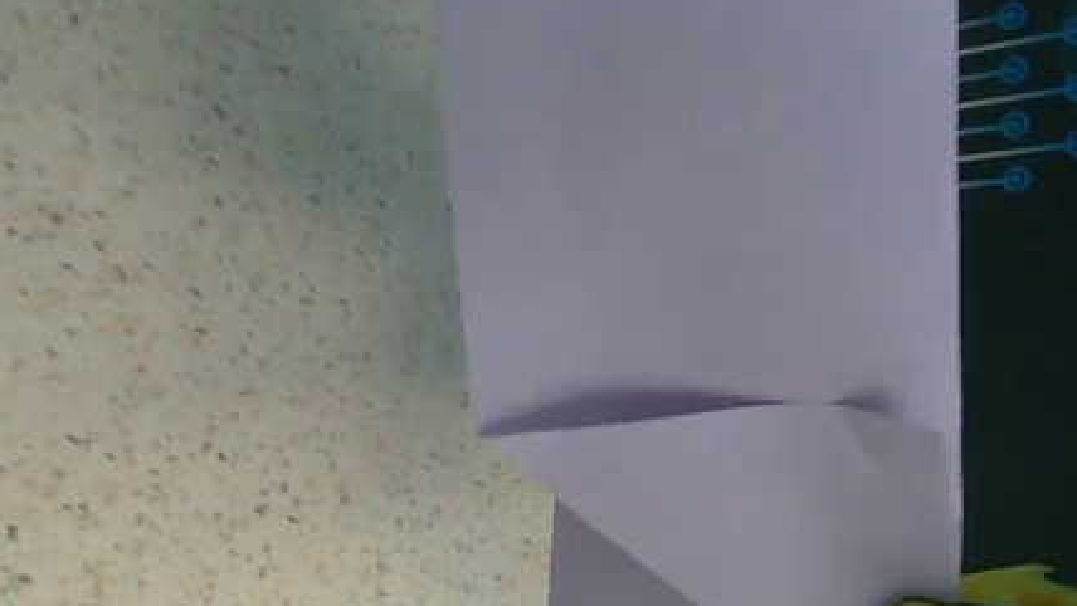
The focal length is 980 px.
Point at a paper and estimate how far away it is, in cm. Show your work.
Location: (705, 89)
Endpoints: (467, 343), (957, 314)
Size in the image = √((957 - 467)² + (343 - 314)²) = 491 px
Real size ≈ 9.6 cm
Distance = focal length × real size / size in the image = 980 × 9.6 / 491 = 19.2 cm
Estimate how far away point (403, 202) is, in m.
0.331
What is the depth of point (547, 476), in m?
0.209
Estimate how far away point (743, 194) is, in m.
0.186
